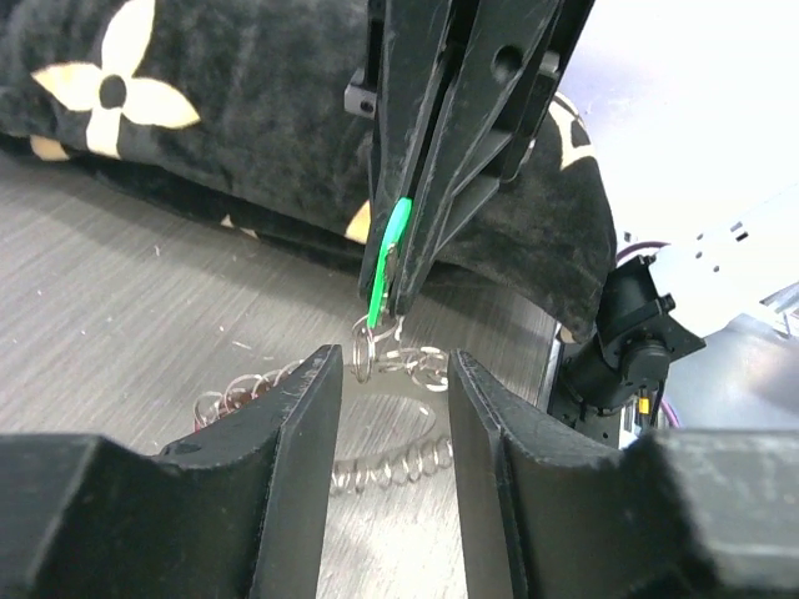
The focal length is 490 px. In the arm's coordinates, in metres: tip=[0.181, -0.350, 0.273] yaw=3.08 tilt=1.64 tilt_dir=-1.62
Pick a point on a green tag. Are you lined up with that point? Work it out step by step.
Green tag: at (401, 215)
Going straight down, the gripper lands at: (307, 577)
Error right in the image ≈ -0.005 m, ignoring height (the point only appears right of the landing spot because of the viewpoint)
Error up in the image ≈ 0.029 m
Image right, in the arm's axes = (cos(yaw), sin(yaw)) = (cos(3.08), sin(3.08)) = (-0.998, 0.062)
Image up, in the arm's axes = (-sin(yaw), cos(yaw)) = (-0.062, -0.998)
Move = error right × image right + error up × image up = -0.005 × (-0.998, 0.062) + 0.029 × (-0.062, -0.998) = (0.003, -0.029) m
Target = tip + move = (0.181, -0.350) + (0.003, -0.029) = (0.184, -0.379) m
Distance to move = √(0.003² + (-0.029)²) = 0.029 m
Lined up (within 0.02 m)? 0.029 ≥ 0.02, so no
